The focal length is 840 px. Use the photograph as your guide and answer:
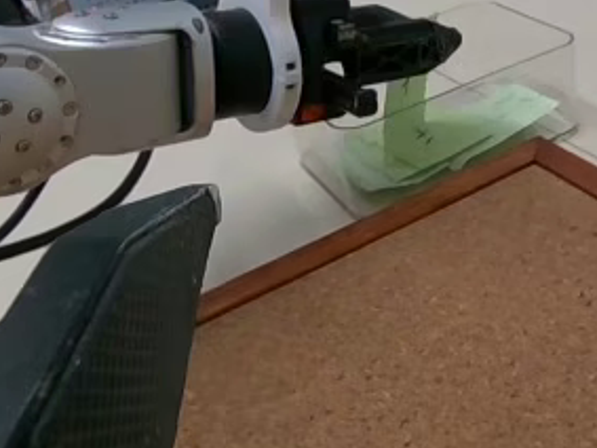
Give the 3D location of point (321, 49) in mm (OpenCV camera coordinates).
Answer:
(11, -80, 376)

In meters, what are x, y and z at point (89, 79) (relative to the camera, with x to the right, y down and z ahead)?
(-0.077, -0.054, 0.313)

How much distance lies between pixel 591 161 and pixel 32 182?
26.6cm

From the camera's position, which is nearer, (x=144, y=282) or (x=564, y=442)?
(x=144, y=282)

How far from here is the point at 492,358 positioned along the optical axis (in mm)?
305

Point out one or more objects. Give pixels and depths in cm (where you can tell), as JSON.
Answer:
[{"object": "green note", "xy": [414, 115], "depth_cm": 40.6}, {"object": "clear box", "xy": [492, 34]}]

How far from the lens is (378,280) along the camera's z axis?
358 mm

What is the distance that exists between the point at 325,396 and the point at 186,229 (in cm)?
22.9

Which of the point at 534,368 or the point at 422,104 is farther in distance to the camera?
the point at 422,104

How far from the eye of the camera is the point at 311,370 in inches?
12.76

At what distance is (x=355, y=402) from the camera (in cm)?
30.5

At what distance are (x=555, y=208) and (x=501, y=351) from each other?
9.2cm

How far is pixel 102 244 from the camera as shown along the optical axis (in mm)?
80

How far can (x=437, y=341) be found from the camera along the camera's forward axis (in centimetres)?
31.9

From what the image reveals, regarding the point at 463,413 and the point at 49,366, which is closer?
the point at 49,366

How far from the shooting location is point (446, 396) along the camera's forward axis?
29.6cm

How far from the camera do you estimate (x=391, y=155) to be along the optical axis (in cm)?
41.8
